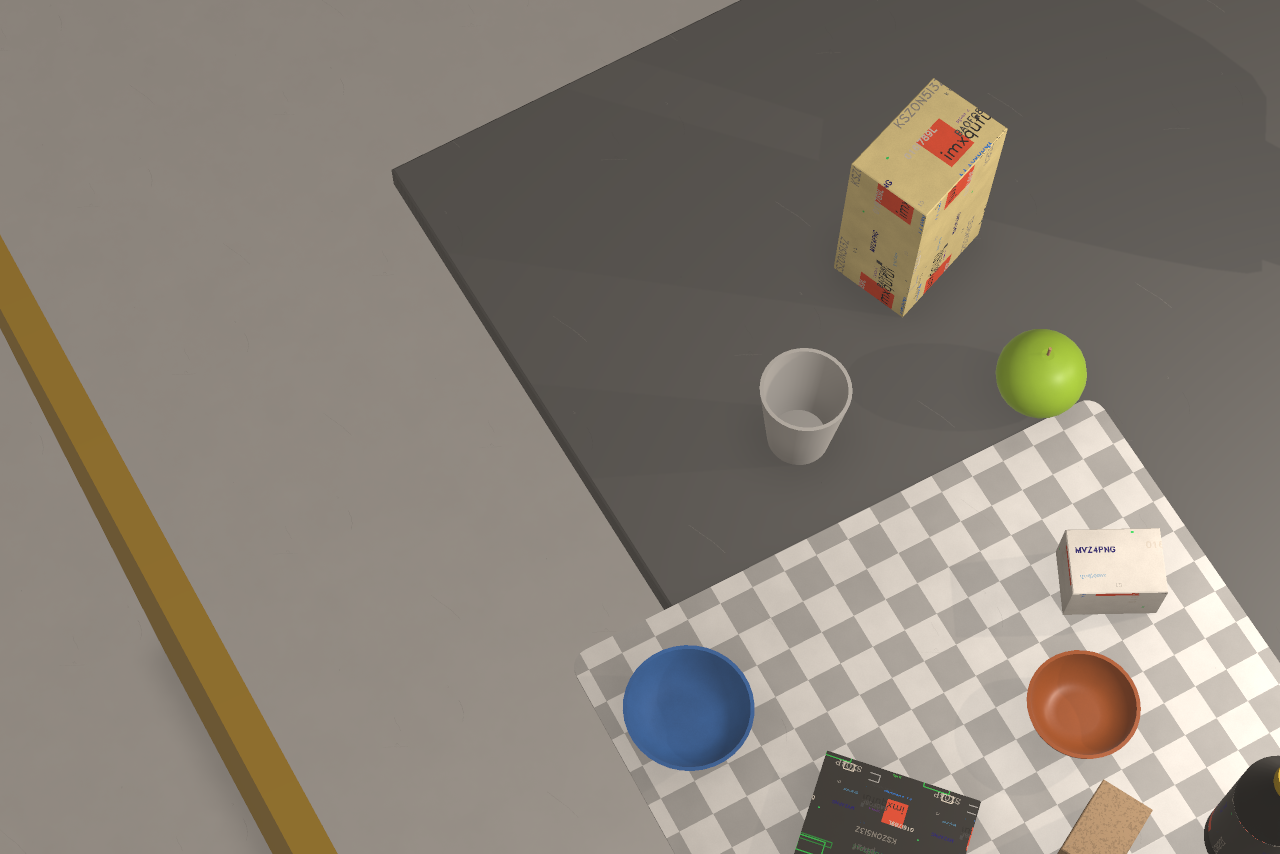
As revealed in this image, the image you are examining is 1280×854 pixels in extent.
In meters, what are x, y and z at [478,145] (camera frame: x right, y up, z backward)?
(-0.138, 0.240, -1.984)

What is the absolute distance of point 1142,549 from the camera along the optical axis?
5.830 ft

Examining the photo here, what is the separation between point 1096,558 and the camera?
1773mm

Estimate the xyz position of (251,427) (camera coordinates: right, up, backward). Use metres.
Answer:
(-0.445, -0.001, -2.665)

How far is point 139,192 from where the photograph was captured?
2.799m

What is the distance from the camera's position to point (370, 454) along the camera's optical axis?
2652 millimetres

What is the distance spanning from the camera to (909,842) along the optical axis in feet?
5.594

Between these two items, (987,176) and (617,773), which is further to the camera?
(617,773)

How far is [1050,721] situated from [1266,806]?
199 millimetres

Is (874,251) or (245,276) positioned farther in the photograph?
(245,276)

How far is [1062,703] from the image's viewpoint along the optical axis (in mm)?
1766

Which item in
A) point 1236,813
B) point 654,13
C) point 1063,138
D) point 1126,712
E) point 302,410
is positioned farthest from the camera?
point 654,13

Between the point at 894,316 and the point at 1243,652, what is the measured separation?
15.30 inches

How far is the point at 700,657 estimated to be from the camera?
1760mm

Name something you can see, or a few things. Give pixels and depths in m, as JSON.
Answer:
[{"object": "bowl", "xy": [688, 708], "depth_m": 1.762}, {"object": "cup", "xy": [803, 403], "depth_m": 1.866}]

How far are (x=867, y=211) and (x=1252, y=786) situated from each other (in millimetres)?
529

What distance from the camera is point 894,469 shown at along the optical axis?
185.7 cm

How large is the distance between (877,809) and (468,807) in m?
0.848
